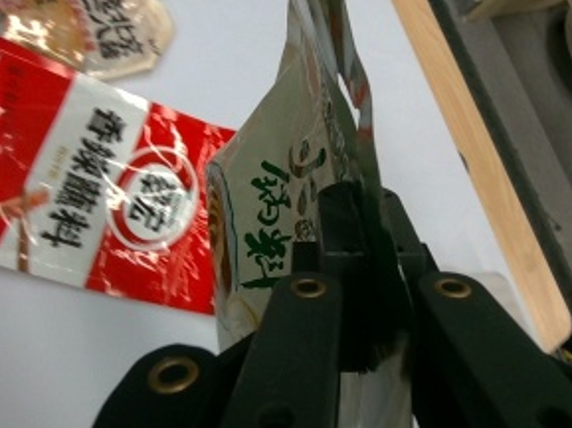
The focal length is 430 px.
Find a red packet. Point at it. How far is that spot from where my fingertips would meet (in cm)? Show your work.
Where the fingertips would meet: pixel (349, 215), depth: about 11.2 cm
Red packet: pixel (70, 205), depth: about 30.6 cm
Forward = object depth - fingertip depth = 30.6 - 11.2 = 19.4 cm
Right of the fingertips: about -18.4 cm
Down from the fingertips: about 0.4 cm
Total distance = sqrt(forward^2 + right^2 + down^2) = sqrt(19.4^2 + (-18.4)^2 + 0.4^2) = 26.7 cm
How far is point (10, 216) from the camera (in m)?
0.282
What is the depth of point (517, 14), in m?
1.698
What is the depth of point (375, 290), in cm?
8.0
